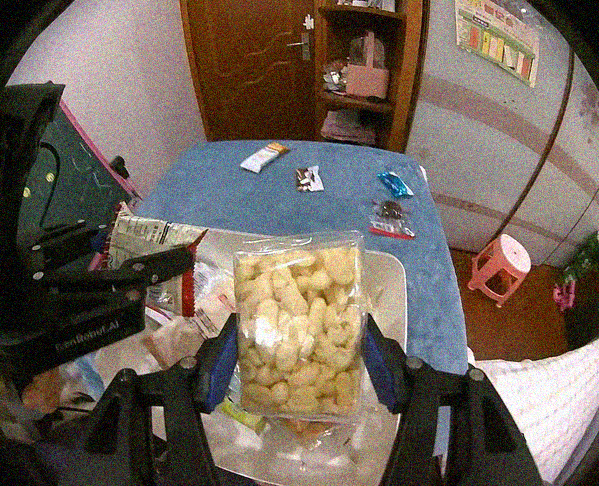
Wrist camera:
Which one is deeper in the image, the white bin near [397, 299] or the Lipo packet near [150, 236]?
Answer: the white bin
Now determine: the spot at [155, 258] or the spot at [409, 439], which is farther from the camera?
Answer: the spot at [155, 258]
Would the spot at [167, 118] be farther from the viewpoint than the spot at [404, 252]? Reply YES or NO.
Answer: YES
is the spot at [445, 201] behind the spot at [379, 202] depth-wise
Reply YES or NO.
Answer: YES
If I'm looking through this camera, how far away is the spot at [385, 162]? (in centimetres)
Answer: around 50.3 centimeters
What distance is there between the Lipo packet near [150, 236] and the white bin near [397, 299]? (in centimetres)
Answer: around 23.2 centimeters
